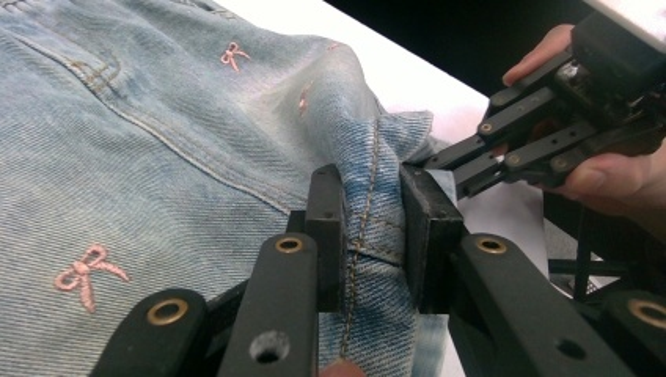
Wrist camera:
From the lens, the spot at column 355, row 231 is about 9.7 centimetres away.
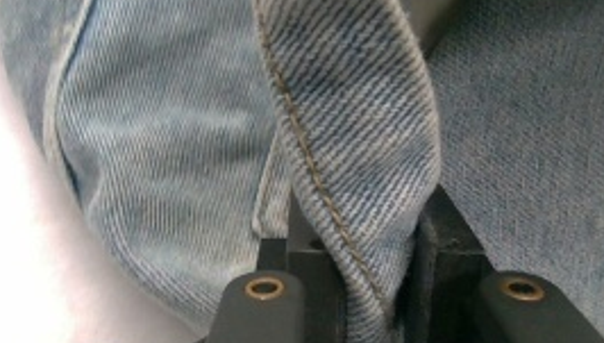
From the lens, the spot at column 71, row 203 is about 14.5 centimetres away.
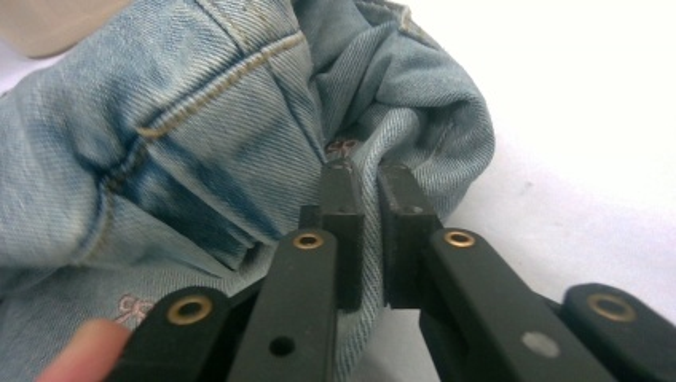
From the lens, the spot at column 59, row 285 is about 12.3 centimetres away.
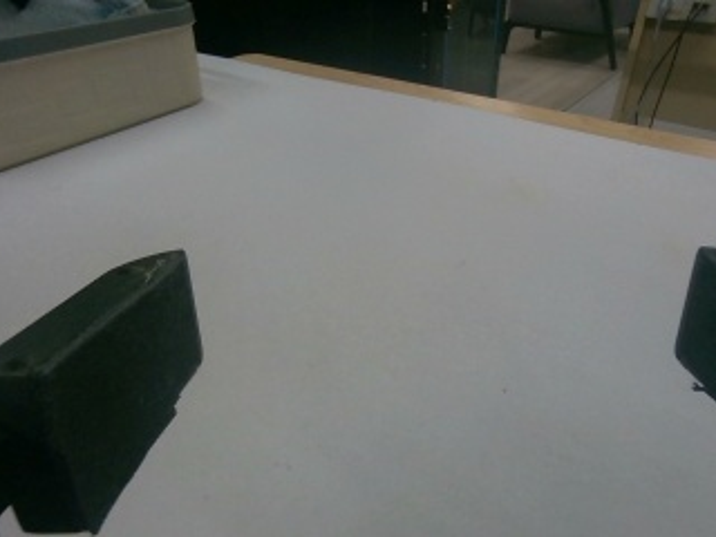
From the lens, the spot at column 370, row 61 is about 154.2 centimetres away.
